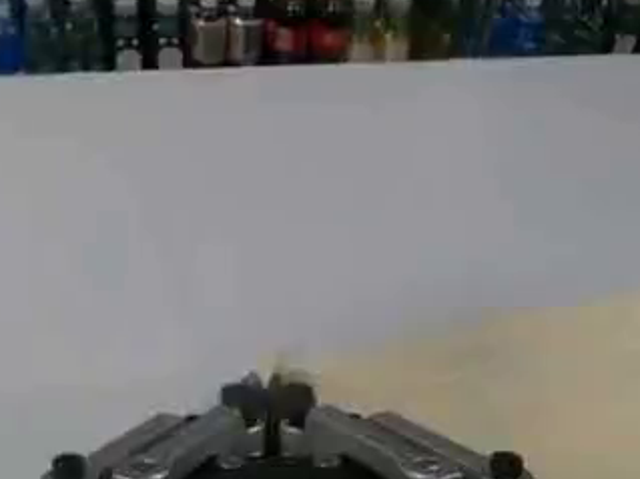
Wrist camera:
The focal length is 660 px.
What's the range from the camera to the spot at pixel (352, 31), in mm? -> About 1257 millimeters from the camera.
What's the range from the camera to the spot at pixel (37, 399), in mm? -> About 217 millimeters from the camera.
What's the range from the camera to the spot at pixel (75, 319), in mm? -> About 249 millimeters from the camera.
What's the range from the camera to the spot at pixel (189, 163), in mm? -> About 346 millimeters from the camera.
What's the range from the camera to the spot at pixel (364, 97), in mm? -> About 427 millimeters from the camera.
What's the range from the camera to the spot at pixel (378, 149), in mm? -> About 380 millimeters from the camera.
